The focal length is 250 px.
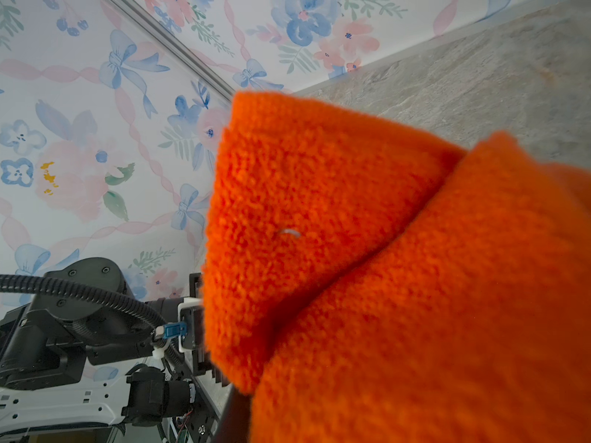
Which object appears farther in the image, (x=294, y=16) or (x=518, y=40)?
(x=294, y=16)

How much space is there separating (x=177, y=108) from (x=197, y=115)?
6.7cm

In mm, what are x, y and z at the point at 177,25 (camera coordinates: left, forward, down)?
(322, 646, -497)

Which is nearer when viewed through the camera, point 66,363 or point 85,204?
point 66,363

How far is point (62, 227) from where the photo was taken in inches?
22.63

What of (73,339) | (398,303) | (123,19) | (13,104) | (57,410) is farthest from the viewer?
(123,19)

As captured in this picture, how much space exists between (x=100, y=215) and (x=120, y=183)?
9.5 centimetres

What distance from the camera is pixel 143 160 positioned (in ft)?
2.274

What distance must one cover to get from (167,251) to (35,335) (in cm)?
56.5

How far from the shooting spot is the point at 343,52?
22.08 inches

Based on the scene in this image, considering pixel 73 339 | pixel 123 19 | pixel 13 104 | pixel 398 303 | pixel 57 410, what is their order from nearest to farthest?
pixel 398 303
pixel 73 339
pixel 57 410
pixel 13 104
pixel 123 19

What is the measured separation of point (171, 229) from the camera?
30.21 inches

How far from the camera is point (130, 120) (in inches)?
26.07

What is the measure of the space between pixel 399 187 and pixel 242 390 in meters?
0.059

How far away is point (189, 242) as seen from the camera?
0.813 meters

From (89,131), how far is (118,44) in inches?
9.26

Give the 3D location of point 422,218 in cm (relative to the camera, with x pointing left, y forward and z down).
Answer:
(-2.8, 5.9, -0.1)

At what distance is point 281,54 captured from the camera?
2.047ft

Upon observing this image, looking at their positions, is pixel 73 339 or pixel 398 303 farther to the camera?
pixel 73 339

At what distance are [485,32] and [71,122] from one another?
86.7 centimetres

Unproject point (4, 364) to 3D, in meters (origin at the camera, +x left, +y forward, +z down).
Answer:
(0.279, 0.210, 0.129)

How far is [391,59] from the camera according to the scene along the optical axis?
517 mm

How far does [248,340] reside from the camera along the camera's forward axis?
0.058m
